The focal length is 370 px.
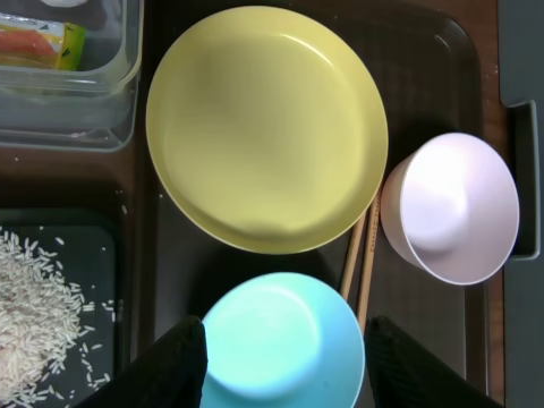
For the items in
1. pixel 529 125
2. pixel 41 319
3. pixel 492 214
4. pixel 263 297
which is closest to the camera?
pixel 41 319

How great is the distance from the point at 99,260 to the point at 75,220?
30 millimetres

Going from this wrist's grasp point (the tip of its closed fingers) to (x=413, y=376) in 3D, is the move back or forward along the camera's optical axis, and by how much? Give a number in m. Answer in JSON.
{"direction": "back", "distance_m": 0.033}

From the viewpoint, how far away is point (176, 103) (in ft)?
0.862

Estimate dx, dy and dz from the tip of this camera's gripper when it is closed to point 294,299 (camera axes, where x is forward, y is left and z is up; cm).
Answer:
(18.6, -1.5, -3.9)

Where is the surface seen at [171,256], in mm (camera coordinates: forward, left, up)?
(261, 70, -37)

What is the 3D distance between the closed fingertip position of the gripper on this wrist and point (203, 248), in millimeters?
180

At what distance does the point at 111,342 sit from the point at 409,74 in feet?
1.070

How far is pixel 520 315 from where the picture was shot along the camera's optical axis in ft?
1.090

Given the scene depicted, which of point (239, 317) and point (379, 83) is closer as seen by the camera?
point (239, 317)

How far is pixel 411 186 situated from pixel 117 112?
0.242 m

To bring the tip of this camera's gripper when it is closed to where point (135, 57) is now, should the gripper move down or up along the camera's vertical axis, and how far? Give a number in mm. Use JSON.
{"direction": "up", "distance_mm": 99}

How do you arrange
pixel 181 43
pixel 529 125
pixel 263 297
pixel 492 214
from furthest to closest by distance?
pixel 529 125 → pixel 492 214 → pixel 263 297 → pixel 181 43

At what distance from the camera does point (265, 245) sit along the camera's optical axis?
27.5cm

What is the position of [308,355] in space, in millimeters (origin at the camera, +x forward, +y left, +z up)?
(283, -29, -117)

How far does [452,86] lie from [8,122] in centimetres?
36.0

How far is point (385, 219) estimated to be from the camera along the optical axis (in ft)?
0.976

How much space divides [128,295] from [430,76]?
0.318 metres

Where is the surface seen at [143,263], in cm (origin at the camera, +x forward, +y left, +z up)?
(25.5, 8.8, -4.1)

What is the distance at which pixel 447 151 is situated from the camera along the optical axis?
305 mm

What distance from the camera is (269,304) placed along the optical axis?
276 mm

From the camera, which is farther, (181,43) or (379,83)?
(379,83)

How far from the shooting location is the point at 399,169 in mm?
288

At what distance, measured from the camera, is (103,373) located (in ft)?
0.799

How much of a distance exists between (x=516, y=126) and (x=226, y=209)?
29.3 cm

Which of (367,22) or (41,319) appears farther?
(367,22)

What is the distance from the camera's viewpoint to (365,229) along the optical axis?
31.0cm
